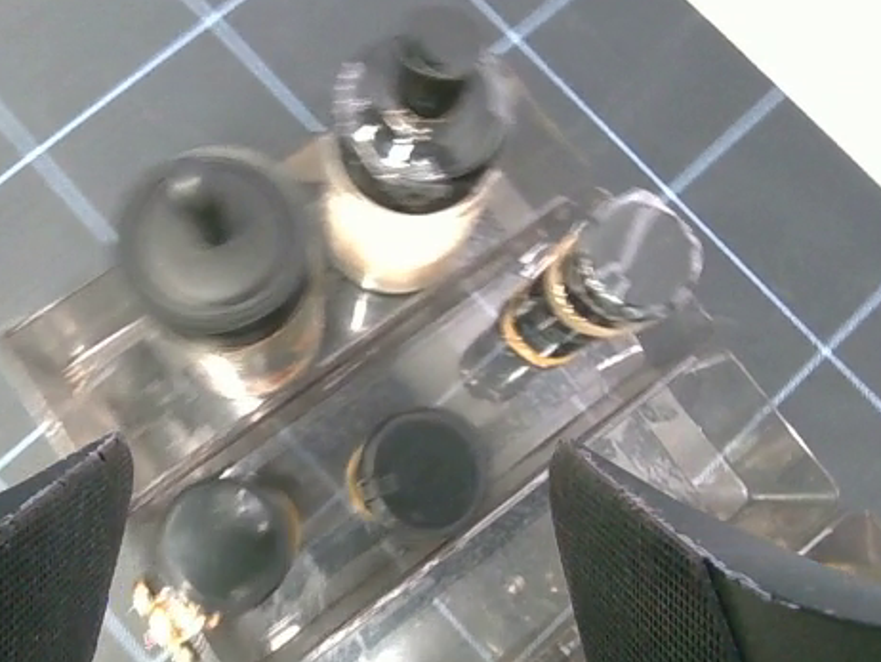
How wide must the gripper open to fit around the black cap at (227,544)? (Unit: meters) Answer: Something like 0.04 m.
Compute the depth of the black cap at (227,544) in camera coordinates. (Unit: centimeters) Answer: Depth: 22 cm.
